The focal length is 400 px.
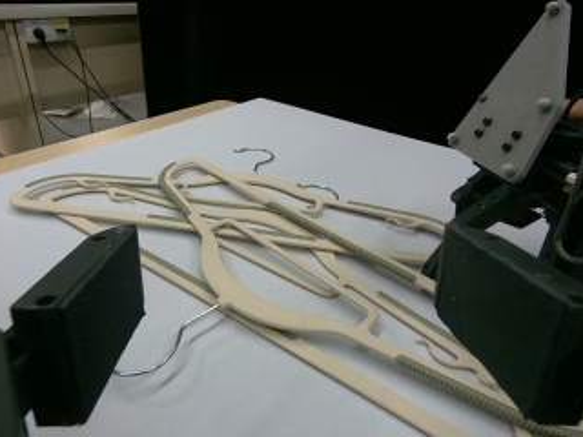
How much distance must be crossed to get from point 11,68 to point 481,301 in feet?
5.61

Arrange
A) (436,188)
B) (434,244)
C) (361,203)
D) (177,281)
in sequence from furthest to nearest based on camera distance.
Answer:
1. (436,188)
2. (361,203)
3. (434,244)
4. (177,281)

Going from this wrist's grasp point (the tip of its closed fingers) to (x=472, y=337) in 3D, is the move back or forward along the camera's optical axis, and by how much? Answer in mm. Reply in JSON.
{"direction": "back", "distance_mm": 21}

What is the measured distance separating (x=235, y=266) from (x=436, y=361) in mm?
152

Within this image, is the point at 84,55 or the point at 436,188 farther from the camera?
the point at 84,55

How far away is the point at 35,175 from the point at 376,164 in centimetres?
39.1

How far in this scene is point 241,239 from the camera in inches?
13.33

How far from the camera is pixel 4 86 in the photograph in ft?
4.36

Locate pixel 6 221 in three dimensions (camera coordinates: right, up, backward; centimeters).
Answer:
(-25.1, -0.2, -32.6)

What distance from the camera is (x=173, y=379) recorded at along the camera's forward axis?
0.22 metres

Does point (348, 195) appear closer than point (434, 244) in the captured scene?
No

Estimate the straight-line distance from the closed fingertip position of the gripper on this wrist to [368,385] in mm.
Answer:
149

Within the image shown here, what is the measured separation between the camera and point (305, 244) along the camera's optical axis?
336 mm

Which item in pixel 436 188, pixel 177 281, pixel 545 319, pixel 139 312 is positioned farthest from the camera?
pixel 436 188

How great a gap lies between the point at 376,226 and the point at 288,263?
0.10m

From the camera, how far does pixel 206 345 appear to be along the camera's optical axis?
239 mm

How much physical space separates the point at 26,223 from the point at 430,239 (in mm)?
359

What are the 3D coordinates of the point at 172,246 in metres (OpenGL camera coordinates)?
(-0.099, -0.023, -0.319)

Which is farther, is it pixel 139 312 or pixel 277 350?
pixel 277 350

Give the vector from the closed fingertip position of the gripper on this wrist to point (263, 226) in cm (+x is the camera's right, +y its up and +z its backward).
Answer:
(-2.6, 0.0, -24.6)

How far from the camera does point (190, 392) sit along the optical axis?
0.693 feet

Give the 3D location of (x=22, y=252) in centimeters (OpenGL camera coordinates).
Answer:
(-21.2, -2.7, -29.3)

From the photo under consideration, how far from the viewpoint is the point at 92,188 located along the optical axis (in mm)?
383

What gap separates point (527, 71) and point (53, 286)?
234 millimetres

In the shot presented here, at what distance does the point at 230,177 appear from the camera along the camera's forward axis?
1.396 feet

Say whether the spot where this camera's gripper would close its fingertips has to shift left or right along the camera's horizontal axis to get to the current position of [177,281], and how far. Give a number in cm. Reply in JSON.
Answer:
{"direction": "left", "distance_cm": 8.3}

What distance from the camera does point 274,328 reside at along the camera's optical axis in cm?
25.6
